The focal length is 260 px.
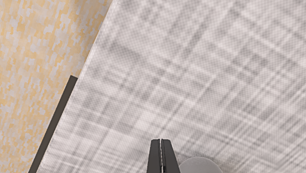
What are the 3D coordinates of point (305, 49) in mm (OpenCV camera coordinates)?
(98, -23, 172)

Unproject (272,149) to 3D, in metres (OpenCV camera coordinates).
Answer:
(0.099, 0.053, 0.216)

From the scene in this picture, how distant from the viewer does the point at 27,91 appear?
3.506 feet

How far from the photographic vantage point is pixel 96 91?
0.582 feet

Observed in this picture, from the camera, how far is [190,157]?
0.215 m

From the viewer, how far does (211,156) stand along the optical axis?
216 millimetres

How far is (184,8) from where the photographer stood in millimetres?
153

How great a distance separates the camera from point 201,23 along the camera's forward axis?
0.519 ft

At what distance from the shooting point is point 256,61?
0.174 meters

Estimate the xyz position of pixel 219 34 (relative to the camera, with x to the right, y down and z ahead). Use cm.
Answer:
(4.0, -3.2, 16.3)

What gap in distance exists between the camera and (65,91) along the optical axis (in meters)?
0.933

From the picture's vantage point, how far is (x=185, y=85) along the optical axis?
0.589 ft

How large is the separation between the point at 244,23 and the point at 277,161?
13.2cm
